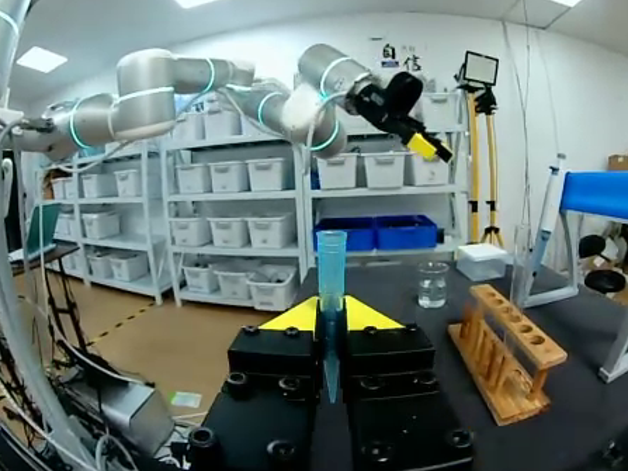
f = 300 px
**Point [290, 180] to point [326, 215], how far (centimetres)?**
I'd say 54.4 centimetres.

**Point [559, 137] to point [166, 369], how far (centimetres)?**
I'd say 377.6 centimetres.

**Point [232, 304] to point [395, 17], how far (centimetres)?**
I'd say 298.7 centimetres.

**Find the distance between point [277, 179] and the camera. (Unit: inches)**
Roughly 82.3 inches from the viewpoint.

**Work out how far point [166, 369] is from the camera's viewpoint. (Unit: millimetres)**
Maybe 1471 millimetres.

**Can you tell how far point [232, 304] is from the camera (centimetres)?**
Maybe 240.6 centimetres.

